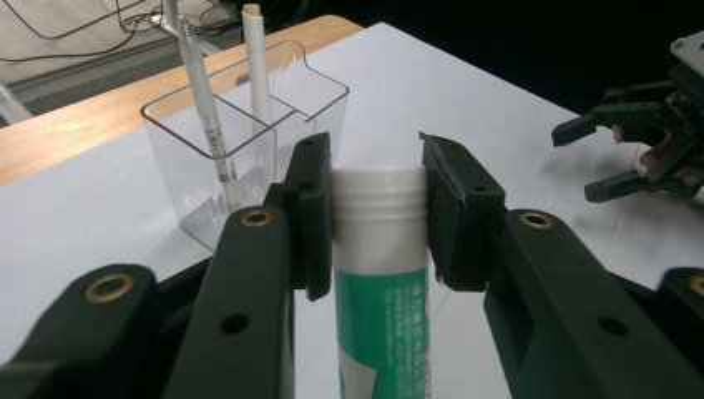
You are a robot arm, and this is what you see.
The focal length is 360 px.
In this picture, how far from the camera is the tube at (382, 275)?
approx. 10.0 centimetres
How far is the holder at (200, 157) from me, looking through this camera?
approx. 18.0 centimetres
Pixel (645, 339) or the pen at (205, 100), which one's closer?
pixel (645, 339)
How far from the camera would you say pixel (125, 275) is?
approx. 6.3 centimetres
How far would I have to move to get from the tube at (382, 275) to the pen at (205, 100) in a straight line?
approx. 16.6 centimetres
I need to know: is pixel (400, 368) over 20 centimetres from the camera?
no
